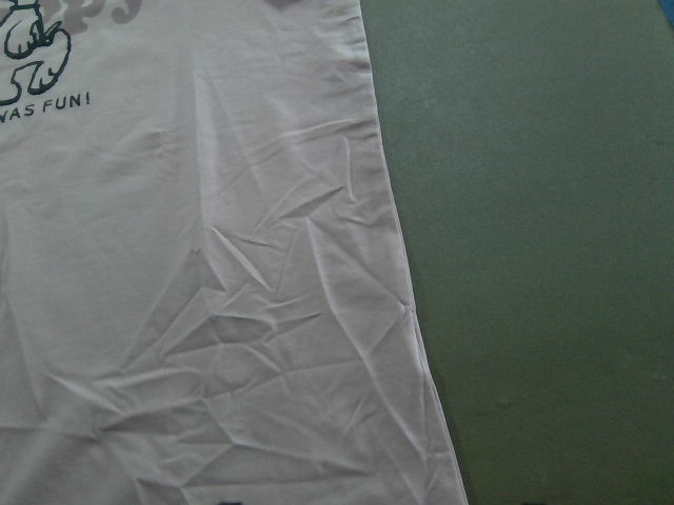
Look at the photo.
Q: What depth would a depth sensor at the camera report for point column 33, row 374 in inches? No need to be exact.
A: Depth: 10 in.
Q: So which is further, point column 157, row 94 or point column 276, row 433?
A: Point column 157, row 94 is further.
Q: I need to know which of point column 120, row 388 and point column 63, row 217 is farther from the camera.
A: Point column 63, row 217 is further away.
Q: How much distance separates the camera from point column 647, row 371 in inches? No need to be exact.
A: I'd say 9 in.
Q: Estimate how far from the lens point column 121, row 469 is. Give it in inches. No need to be exact.
A: Depth: 10 in.
